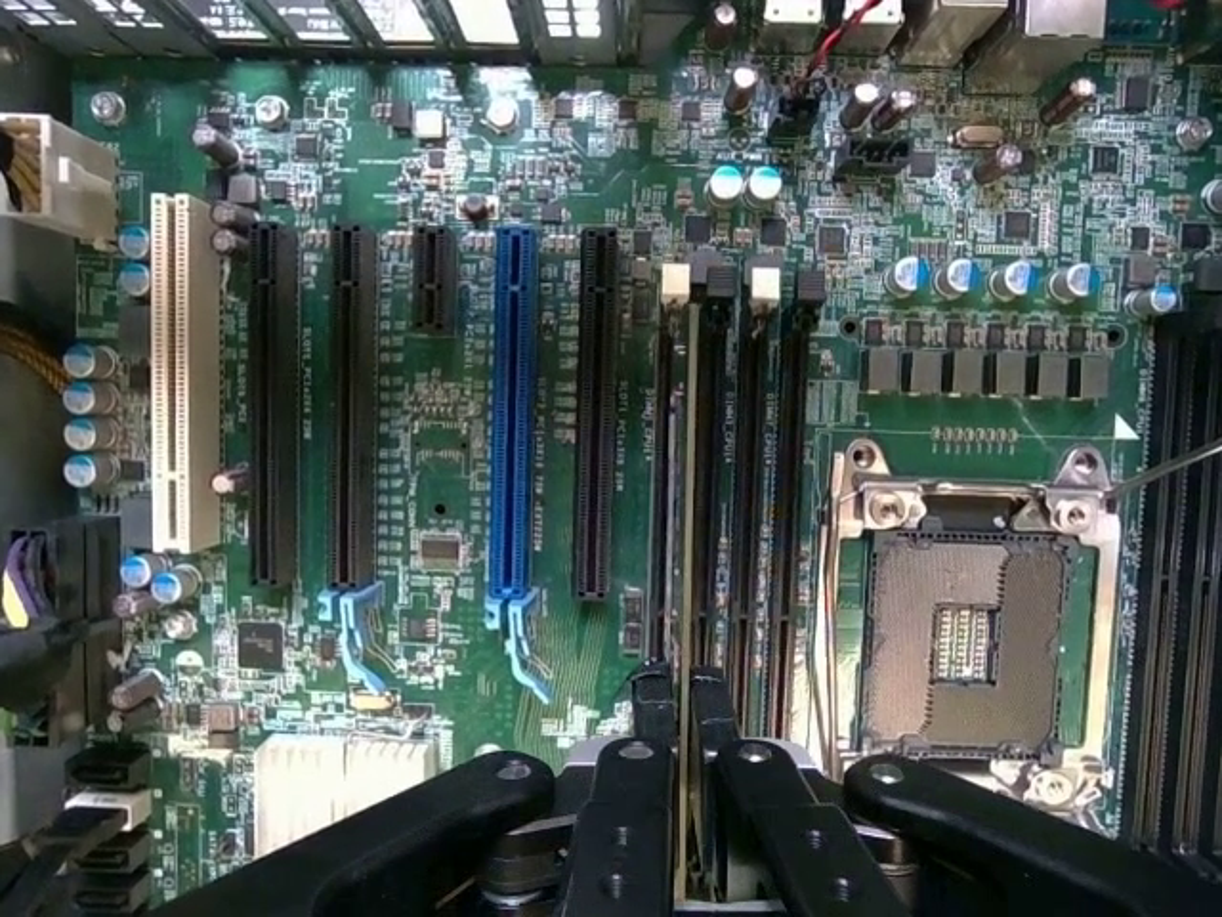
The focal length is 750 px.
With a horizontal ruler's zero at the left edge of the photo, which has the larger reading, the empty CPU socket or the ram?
the empty CPU socket
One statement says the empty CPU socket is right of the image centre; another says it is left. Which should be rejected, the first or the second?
the second
